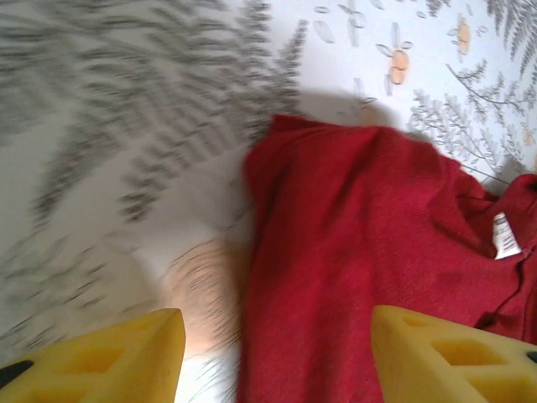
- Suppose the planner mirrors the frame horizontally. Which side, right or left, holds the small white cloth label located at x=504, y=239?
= left
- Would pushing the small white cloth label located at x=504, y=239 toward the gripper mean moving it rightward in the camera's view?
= no
